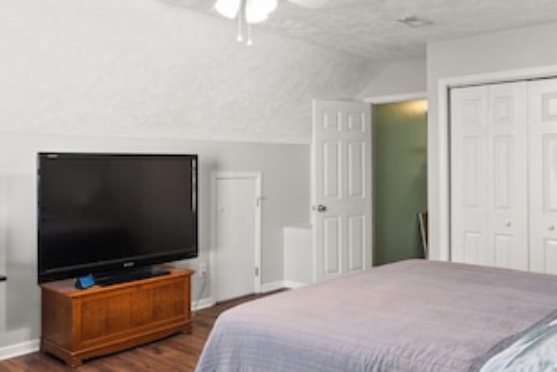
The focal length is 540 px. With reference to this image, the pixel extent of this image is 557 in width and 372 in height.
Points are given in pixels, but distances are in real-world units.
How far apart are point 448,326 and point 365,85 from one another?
4.31m

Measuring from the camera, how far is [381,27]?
4553 mm

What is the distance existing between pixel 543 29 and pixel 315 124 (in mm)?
2199

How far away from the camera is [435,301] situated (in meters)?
2.57

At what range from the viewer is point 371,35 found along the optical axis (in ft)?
15.7

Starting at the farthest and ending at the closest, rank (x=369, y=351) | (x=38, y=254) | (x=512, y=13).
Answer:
(x=512, y=13), (x=38, y=254), (x=369, y=351)

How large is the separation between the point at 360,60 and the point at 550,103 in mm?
1880

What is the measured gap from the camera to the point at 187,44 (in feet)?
13.3

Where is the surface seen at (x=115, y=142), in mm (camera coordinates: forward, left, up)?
(4215, 1317, 349)

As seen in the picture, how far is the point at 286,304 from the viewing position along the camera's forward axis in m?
2.38

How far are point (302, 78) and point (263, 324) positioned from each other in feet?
11.5

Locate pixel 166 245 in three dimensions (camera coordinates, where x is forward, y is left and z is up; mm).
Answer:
(4314, 918, -474)

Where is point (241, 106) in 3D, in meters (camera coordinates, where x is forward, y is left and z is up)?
(4.99, 0.36, 0.74)

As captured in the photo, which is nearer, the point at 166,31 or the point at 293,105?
the point at 166,31

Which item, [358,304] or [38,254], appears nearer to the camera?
[358,304]

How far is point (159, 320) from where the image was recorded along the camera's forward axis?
13.4ft

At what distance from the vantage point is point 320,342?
6.59 ft

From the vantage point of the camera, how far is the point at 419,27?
15.0 ft

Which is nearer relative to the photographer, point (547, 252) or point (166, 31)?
point (166, 31)

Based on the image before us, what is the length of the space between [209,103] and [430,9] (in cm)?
191

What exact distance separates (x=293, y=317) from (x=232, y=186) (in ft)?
10.3

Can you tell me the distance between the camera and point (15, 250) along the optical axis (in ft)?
11.9

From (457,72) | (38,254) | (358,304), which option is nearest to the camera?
(358,304)
